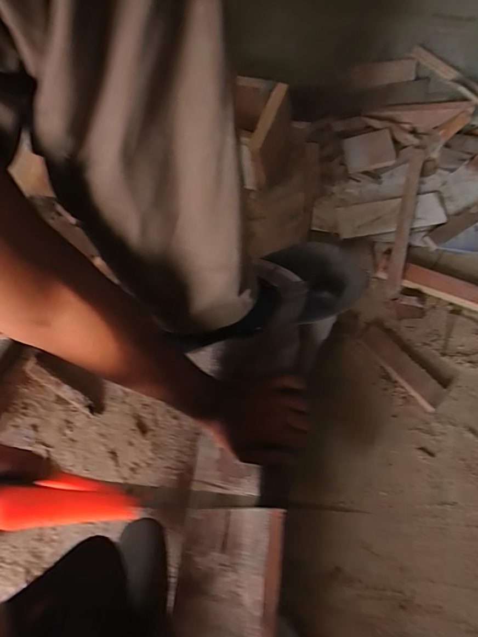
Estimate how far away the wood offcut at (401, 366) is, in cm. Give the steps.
Edges: (359, 334), (444, 397)
Physical size: about 16.3 cm
Apparent size = sqrt((444 - 359)^2 + (397 - 334)^2) = 106 px
Focal length: about 380 px
Distance from the camera = focal length * physical size / apparent size = 380 * 16.3 / 106 = 58.4 cm
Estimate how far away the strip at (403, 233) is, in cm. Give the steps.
Edges: (418, 149), (389, 300)
Physical size: about 25.9 cm
Apparent size = sqrt((418 - 389)^2 + (300 - 149)^2) = 154 px
Distance from the camera = focal length * physical size / apparent size = 380 * 25.9 / 154 = 63.9 cm
